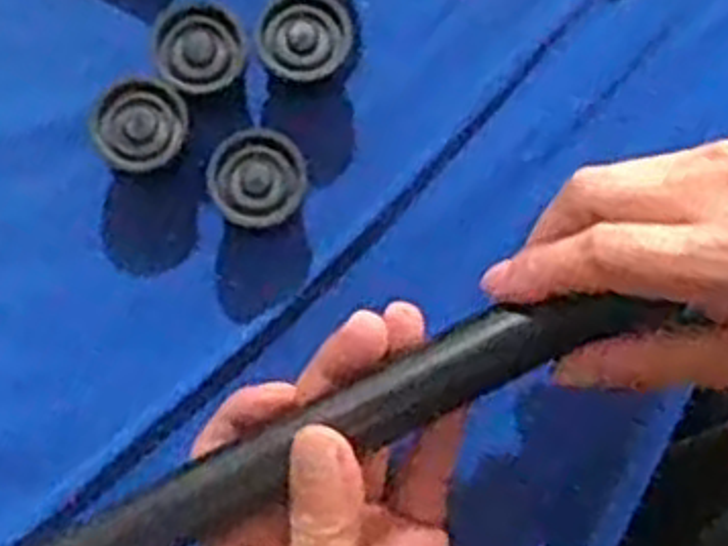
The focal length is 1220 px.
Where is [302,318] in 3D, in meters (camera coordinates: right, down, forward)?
(-0.023, 0.017, 0.459)

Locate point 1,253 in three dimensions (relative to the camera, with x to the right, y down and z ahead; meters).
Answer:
(-0.135, -0.007, 0.457)

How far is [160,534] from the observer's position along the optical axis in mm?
396

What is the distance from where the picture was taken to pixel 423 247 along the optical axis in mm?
465

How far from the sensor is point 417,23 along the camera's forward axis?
0.48 metres

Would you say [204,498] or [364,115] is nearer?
[204,498]

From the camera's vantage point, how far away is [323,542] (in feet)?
1.22

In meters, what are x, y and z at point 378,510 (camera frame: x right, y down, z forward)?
(0.005, 0.081, 0.420)

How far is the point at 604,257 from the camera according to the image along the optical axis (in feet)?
1.21

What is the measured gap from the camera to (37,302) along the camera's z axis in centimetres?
45.5

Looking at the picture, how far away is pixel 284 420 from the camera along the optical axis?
0.39 meters

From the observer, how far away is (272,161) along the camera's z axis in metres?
0.44

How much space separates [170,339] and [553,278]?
151 millimetres

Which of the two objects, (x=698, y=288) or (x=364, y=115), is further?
(x=364, y=115)

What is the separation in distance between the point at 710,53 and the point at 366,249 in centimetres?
15.9

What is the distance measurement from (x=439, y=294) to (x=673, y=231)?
117 millimetres

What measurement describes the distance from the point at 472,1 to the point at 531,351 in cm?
16.1

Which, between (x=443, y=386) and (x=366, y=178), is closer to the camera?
(x=443, y=386)

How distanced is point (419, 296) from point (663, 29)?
0.14m

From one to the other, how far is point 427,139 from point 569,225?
3.96 inches

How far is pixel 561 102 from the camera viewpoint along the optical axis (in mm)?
476
